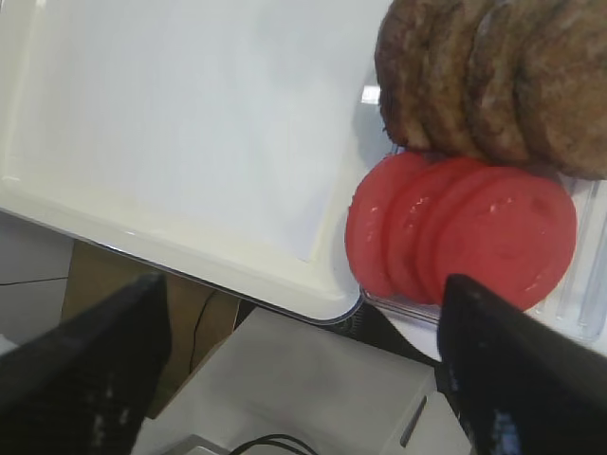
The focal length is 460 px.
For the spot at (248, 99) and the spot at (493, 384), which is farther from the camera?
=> Probably the spot at (248, 99).
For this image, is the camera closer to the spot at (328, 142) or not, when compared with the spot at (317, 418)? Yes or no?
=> yes
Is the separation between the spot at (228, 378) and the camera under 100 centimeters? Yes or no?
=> yes
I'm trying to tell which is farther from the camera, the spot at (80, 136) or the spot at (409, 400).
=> I think the spot at (409, 400).
